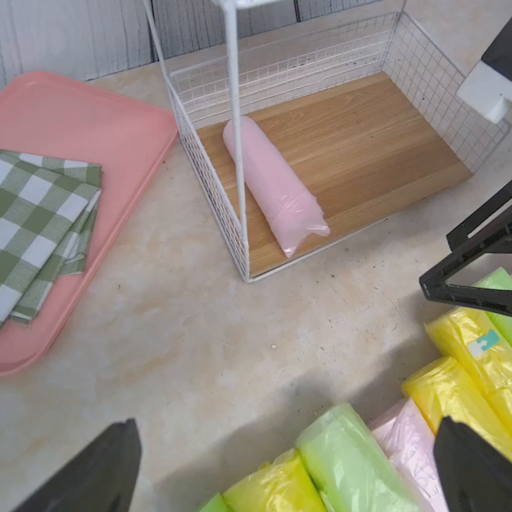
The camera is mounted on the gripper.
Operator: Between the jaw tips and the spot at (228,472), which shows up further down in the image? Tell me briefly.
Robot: The spot at (228,472) is further down in the image.
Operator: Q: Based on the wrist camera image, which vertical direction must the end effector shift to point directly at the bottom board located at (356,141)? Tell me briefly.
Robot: It's up.
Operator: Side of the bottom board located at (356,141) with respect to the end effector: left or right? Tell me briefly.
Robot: Right!
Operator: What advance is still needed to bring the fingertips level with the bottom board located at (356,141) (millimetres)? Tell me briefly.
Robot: Roughly 342 mm.
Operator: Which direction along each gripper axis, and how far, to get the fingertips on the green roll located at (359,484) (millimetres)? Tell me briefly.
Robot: 52 mm right, 137 mm down and 63 mm forward in the gripper frame.
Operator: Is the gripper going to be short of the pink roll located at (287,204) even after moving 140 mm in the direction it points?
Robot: Yes.
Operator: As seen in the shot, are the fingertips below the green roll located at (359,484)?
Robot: No.
